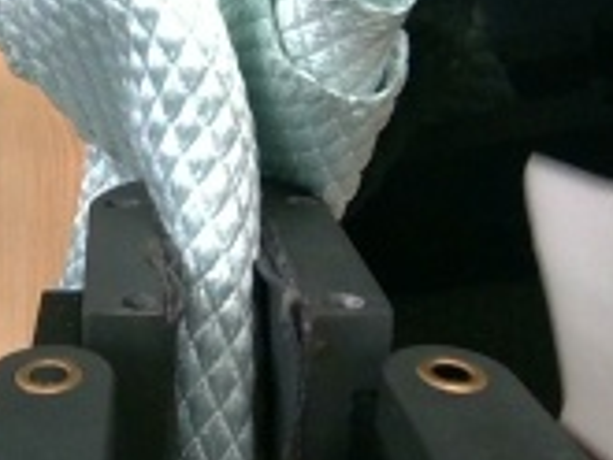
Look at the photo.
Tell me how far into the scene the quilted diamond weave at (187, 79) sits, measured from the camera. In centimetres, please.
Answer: 8.0 cm
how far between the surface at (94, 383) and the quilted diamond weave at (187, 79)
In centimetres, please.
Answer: 3.2 cm
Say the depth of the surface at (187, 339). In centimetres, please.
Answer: 8.4 cm
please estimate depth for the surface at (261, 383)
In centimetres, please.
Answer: 8.6 cm
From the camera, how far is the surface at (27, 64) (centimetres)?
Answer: 9.2 cm
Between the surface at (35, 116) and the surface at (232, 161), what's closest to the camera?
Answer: the surface at (232, 161)
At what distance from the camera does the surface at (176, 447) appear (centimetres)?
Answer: 8.3 cm
